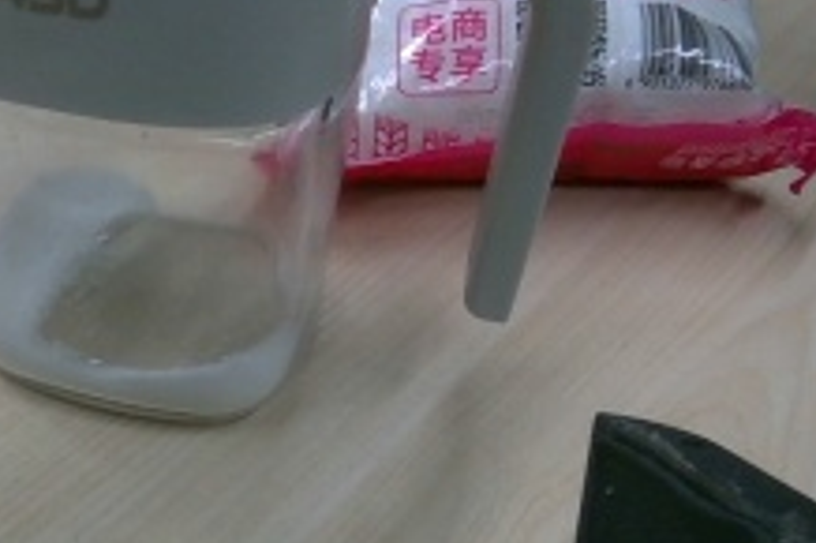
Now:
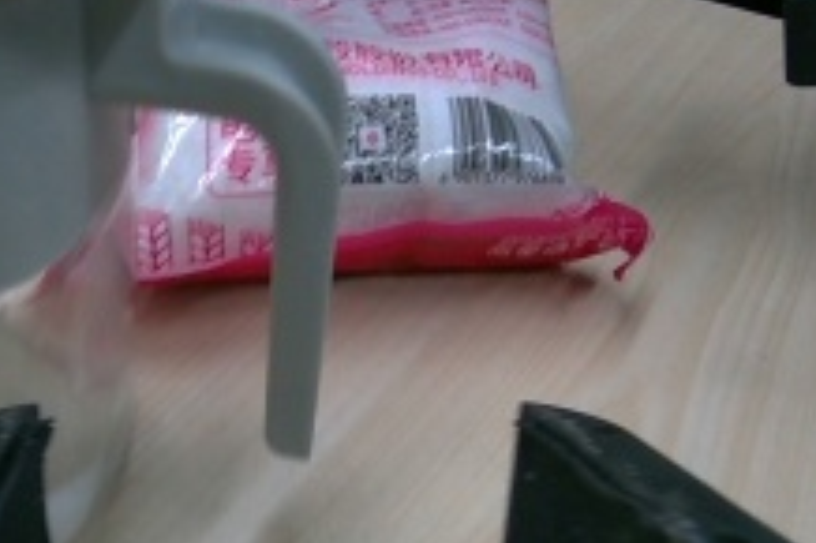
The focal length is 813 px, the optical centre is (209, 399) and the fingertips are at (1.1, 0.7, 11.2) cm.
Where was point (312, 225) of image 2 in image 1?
[560, 83]
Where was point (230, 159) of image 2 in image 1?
[420, 58]
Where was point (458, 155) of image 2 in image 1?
[646, 59]
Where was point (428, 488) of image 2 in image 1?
[600, 372]
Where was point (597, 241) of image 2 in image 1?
[774, 155]
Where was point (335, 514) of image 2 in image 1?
[512, 388]
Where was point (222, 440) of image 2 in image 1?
[406, 316]
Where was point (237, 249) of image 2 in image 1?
[420, 145]
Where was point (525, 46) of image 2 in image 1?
out of view
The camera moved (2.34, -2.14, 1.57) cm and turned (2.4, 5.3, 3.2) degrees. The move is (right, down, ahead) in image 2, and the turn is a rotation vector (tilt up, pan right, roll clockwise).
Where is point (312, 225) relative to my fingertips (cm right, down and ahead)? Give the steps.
Match in image 1: (560, 83)
Lens distortion: small
With the camera's turn undone = (560, 83) rotated by (-2.4, -5.3, -3.2) degrees = (453, 115)
Disparity in x = 453 - 312 = 141 px
Pixels from centre = 453 - 209 = 244 px
Depth = (focal length × move right - pixels from centre × move ahead) / disparity = (813 × 2.34 - 244 × 1.57) / 141 = (1902.42 - 383.08) / 141 = 1519.34 / 141 = 10.8 cm
Right of the camera = (x - centre x) × depth / focal length = (312 - 209) × 10.8 / 813 = 1.4 cm
Down from the camera = (y - centre y) × depth / focal length = (225 - 399) × 10.8 / 813 = -2.3 cm
Offset = (right, down, depth) - fingertips = (1.4, -2.3, 10.8) - (1.1, 0.7, 11.2) = (0.3, -3.0, -0.4) cm
Would closing now pinch that exact spot? no
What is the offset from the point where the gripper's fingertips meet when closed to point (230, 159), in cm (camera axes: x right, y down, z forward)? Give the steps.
Match in image 1: (420, 58)
Lens distortion: small
With the camera's turn undone = (420, 58) rotated by (-2.4, -5.3, -3.2) degrees = (321, 94)
Disparity in x = 321 - 230 = 91 px
Pixels from centre = 321 - 209 = 112 px
Depth = (focal length × move right - pixels from centre × move ahead) / disparity = (813 × 2.34 - 112 × 1.57) / 91 = (1902.42 - 175.84) / 91 = 1726.58 / 91 = 19.0 cm
Right of the camera = (x - centre x) × depth / focal length = (230 - 209) × 19.0 / 813 = 0.5 cm
Down from the camera = (y - centre y) × depth / focal length = (159 - 399) × 19.0 / 813 = -5.6 cm
Offset = (right, down, depth) - fingertips = (0.5, -5.6, 19.0) - (1.1, 0.7, 11.2) = (-0.6, -6.3, 7.8) cm
Would closing now pinch that exact spot? no
